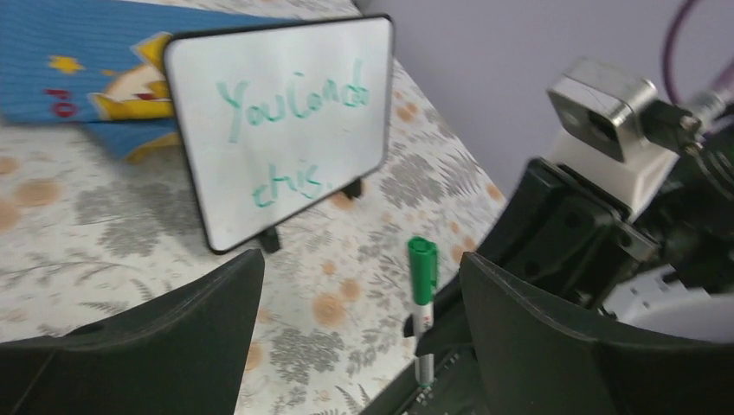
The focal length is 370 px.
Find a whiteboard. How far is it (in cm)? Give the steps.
Location: (281, 86)
Endpoints: (276, 26), (293, 213)
Size in pixels = sqrt((293 - 276)^2 + (213 - 26)^2) = 188 px
Physical size: about 20.1 cm
Depth = focal length * physical size / size in pixels = 370 * 20.1 / 188 = 39.6 cm
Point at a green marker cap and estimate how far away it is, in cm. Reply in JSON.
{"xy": [421, 248], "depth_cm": 17.2}
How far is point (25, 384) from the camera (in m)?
0.05
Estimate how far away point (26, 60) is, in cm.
37.8
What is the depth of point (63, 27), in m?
0.43
